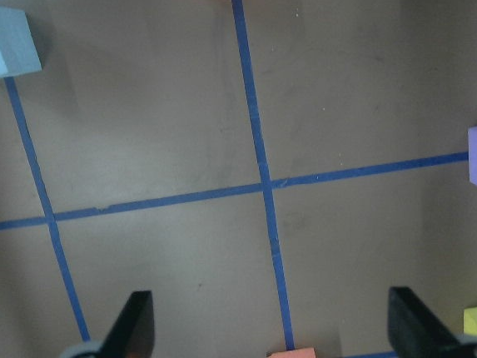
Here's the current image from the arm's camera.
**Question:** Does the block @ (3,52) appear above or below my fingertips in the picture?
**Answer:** above

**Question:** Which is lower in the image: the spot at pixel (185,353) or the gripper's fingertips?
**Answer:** the spot at pixel (185,353)

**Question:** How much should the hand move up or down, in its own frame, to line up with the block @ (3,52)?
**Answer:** up by 13.0 cm

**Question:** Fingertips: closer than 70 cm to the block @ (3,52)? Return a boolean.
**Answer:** true

